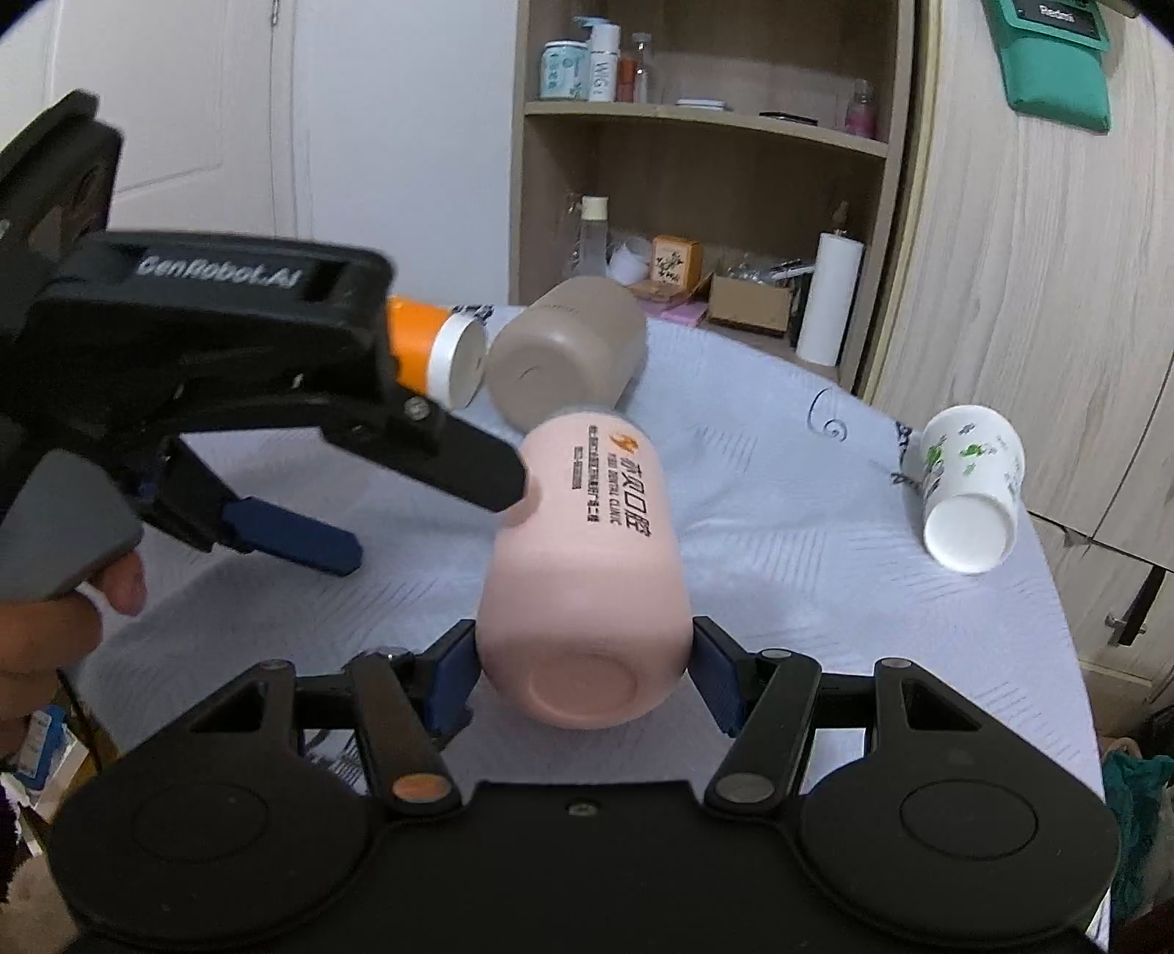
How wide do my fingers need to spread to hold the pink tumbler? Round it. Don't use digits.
five centimetres
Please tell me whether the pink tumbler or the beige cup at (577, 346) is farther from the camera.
the beige cup
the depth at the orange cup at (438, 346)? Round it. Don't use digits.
twenty-nine centimetres
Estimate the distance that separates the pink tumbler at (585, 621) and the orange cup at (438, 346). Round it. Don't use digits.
twenty-three centimetres
